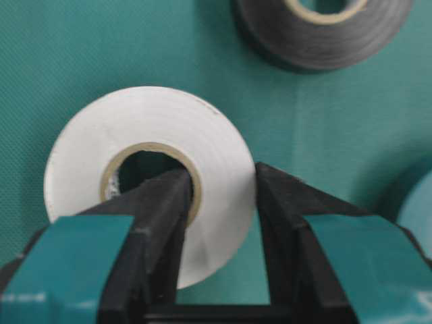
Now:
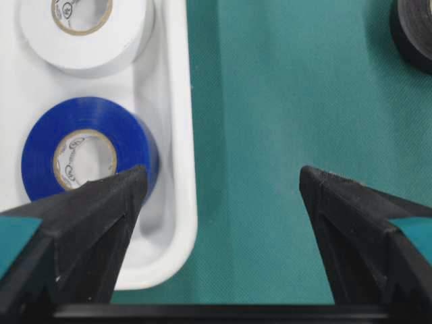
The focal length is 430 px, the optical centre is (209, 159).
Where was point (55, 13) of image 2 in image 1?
out of view
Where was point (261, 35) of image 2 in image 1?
out of view
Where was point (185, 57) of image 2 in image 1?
out of view
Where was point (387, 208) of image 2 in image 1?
on the gripper
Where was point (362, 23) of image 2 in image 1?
out of view
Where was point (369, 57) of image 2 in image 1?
[193, 28]
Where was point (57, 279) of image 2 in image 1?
on the gripper
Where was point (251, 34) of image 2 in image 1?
out of view
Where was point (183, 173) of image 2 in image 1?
out of view
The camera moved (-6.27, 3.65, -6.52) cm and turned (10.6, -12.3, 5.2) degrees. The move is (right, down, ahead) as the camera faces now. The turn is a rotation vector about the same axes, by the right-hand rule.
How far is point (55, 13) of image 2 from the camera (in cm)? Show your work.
Match in image 1: out of view, so can't triangulate
Depth ~ 25.0 cm
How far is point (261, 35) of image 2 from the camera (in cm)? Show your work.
Match in image 1: out of view, so can't triangulate
Depth ~ 25.4 cm
